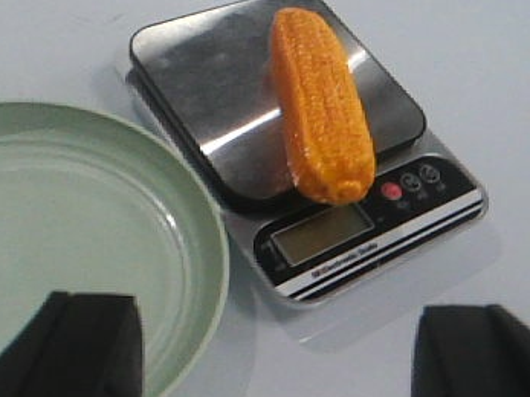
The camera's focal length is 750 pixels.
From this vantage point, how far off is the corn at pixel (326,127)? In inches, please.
Approximately 14.4in.
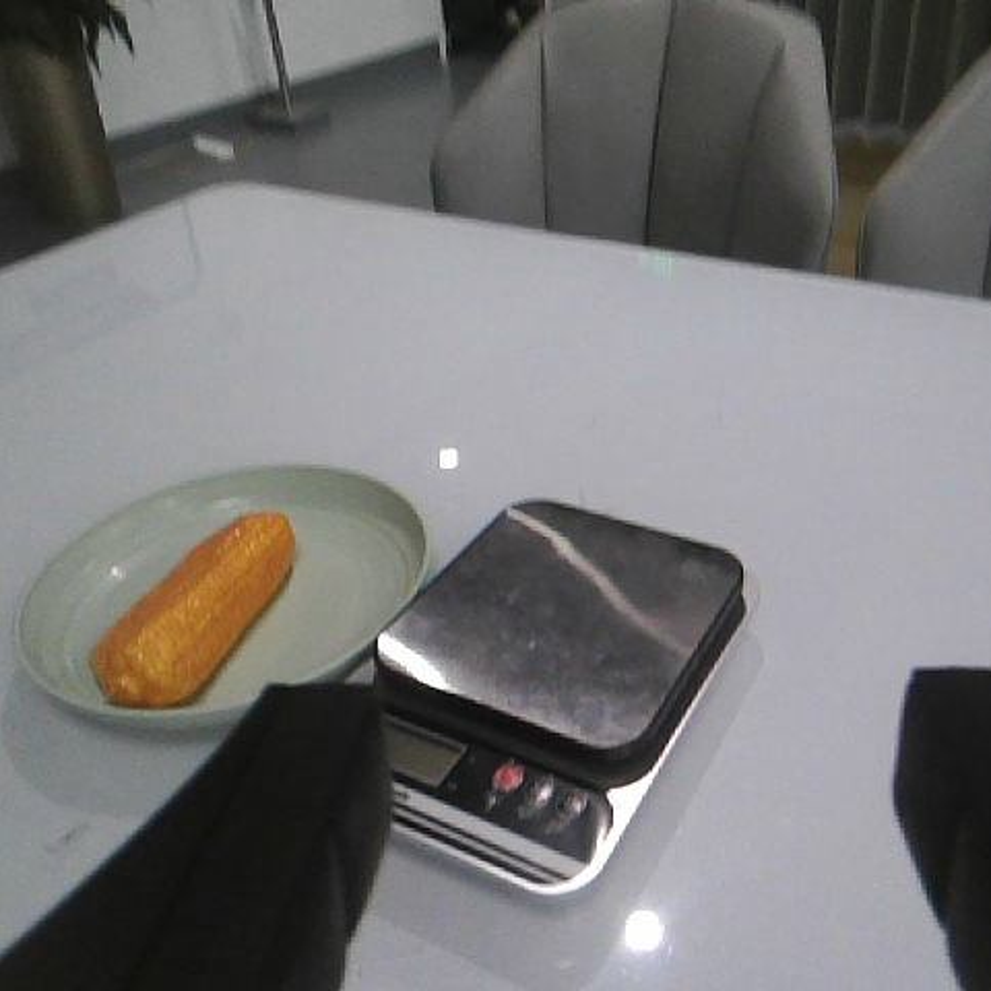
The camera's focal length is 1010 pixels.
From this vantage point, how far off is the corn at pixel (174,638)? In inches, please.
Approximately 18.0in.
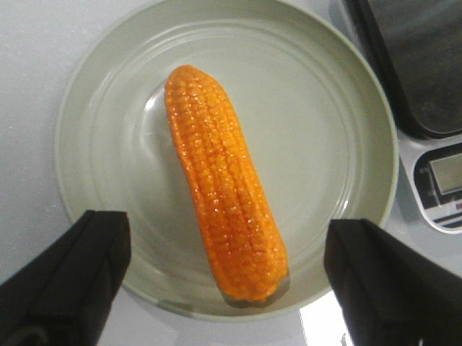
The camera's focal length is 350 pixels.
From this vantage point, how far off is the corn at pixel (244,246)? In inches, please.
Approximately 7.0in.
